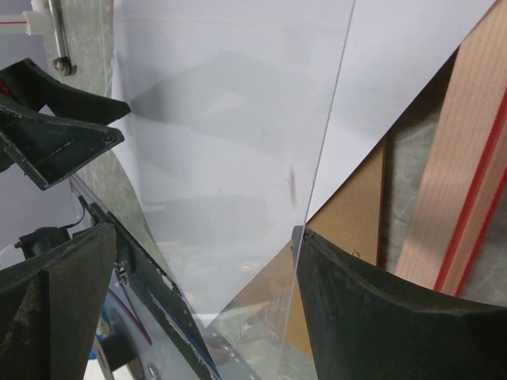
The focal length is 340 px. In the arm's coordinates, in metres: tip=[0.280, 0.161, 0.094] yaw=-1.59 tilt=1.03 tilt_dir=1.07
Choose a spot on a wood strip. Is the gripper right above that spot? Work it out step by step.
Wood strip: at (490, 49)
Spot straight below the gripper: (330, 184)
Error right in the picture: about 0.056 m
Error up in the picture: about 0.074 m
Picture right, in the arm's axes = (cos(yaw), sin(yaw)) = (cos(-1.59), sin(-1.59)) = (-0.019, -1.000)
Picture up, in the arm's axes = (-sin(yaw), cos(yaw)) = (1.000, -0.019)
Move = error right * picture right + error up * picture up = 0.056 * (-0.019, -1.000) + 0.074 * (1.000, -0.019) = (0.073, -0.057) m
Target = tip + move = (0.280, 0.161) + (0.073, -0.057) = (0.353, 0.104) m
Length of the move = sqrt(0.073^2 + (-0.057)^2) = 0.093 m
Lined up (within 0.02 m)? 0.093 >= 0.02, so no
